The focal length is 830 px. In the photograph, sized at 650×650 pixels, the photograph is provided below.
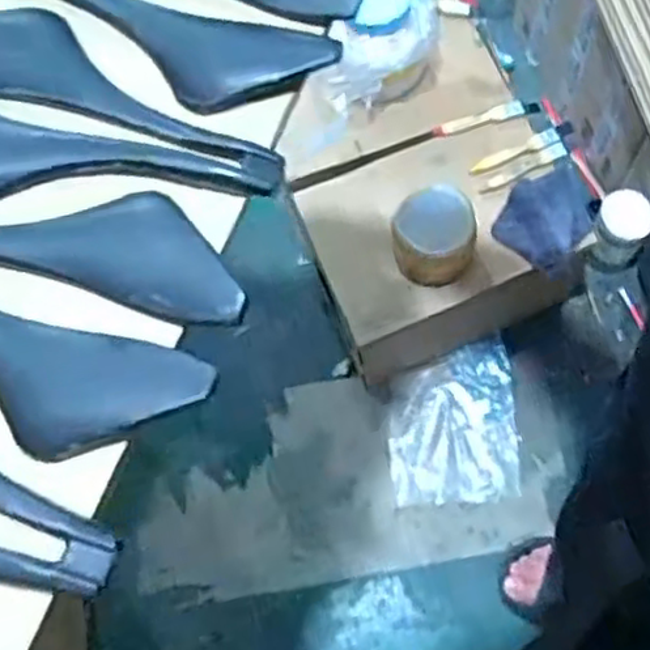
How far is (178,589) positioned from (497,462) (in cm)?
46.9

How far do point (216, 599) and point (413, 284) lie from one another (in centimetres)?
50.1

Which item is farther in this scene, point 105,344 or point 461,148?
point 461,148

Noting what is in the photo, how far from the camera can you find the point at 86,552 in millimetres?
387

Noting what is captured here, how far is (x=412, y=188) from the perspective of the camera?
44.04 inches

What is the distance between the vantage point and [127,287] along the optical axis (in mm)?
428

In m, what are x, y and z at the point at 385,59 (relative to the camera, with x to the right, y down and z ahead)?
(0.079, -0.356, 1.085)

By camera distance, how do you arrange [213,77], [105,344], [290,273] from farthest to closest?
[290,273] → [213,77] → [105,344]

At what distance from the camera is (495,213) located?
3.658 feet

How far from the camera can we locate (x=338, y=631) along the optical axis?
1196 millimetres

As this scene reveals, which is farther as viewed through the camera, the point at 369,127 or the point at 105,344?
the point at 369,127

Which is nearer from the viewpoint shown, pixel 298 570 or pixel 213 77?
pixel 213 77

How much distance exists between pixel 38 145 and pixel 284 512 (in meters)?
0.88

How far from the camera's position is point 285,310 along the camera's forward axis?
137.9 centimetres

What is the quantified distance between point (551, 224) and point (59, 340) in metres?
0.81

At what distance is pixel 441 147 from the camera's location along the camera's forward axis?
44.91 inches

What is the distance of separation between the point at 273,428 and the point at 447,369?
10.85 inches

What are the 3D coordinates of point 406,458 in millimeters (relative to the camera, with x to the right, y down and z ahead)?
(122, 193, 1257)

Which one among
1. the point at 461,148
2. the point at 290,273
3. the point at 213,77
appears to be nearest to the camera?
the point at 213,77

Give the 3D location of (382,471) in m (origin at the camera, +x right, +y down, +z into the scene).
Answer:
(0.088, 0.211, 1.260)

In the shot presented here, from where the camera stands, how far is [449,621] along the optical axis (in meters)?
1.18

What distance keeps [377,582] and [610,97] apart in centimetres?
79.3

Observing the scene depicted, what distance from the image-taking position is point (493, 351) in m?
1.30
